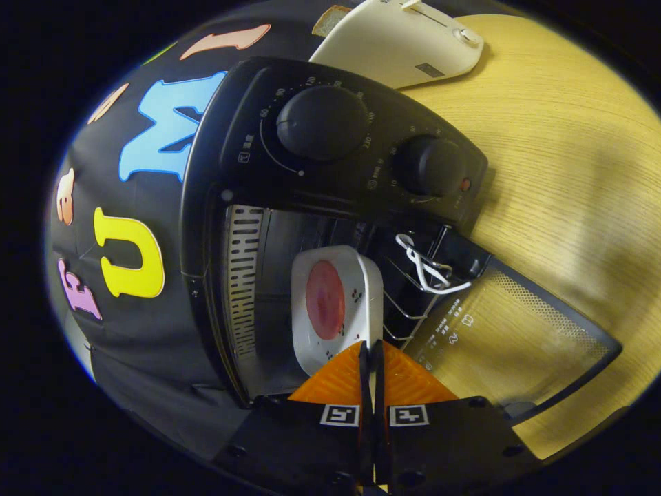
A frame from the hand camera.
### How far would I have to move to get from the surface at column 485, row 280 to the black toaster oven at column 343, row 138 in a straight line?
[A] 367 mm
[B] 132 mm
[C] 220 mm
B

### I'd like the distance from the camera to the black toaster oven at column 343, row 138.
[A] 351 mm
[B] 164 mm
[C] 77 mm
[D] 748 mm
C

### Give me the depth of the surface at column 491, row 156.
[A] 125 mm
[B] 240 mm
A

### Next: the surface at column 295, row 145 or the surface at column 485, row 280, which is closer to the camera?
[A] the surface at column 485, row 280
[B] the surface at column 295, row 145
B

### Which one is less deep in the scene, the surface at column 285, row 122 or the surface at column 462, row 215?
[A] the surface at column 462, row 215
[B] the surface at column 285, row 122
B

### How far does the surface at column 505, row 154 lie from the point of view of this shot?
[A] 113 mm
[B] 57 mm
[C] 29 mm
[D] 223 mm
A

